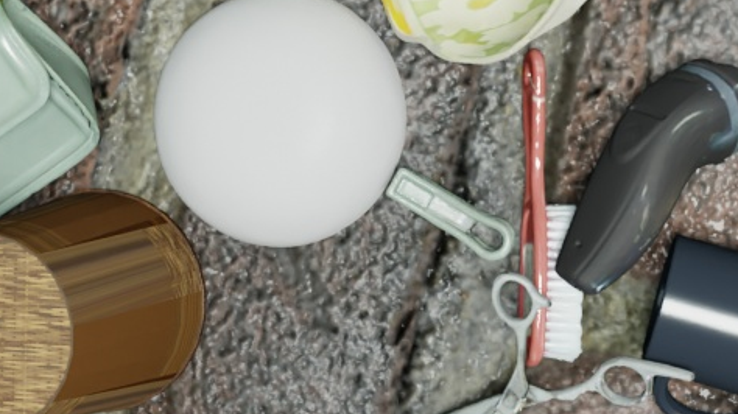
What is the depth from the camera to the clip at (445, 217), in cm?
78.8
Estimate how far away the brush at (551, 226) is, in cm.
77.4
